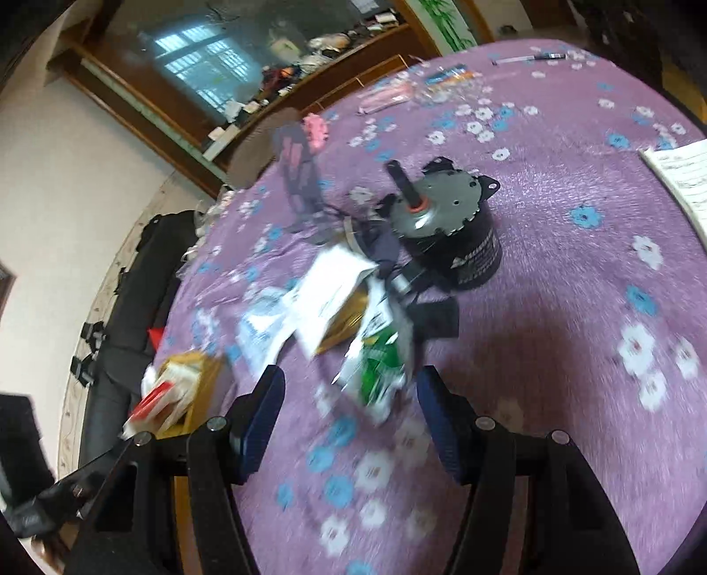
[request] Estimate the distance that separates the green-white packet near (378, 376) and point (363, 134).
[reply] 36.6 cm
[request] How far from the camera would you say the green-white packet near (378, 376) is?
[reply] 13.9 cm
[request] Is point (363, 134) farther from the camera than point (558, 369), or is it the other way around?
[reply] Point (363, 134)
[request] Point (165, 296): more than 260 cm from the lens or not? True or false?
[reply] False
